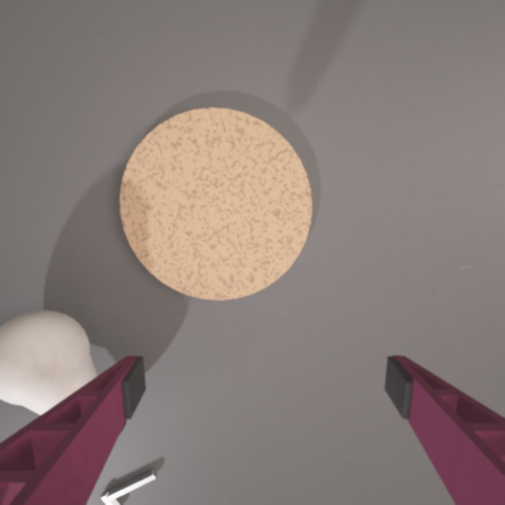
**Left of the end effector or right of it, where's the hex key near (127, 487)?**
left

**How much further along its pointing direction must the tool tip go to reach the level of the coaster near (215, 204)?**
4.9 centimetres

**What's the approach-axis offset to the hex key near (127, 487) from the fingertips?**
5.2 centimetres

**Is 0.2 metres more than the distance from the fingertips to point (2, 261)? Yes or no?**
yes

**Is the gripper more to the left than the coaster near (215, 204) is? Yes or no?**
no

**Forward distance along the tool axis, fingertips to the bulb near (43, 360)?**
1.6 centimetres

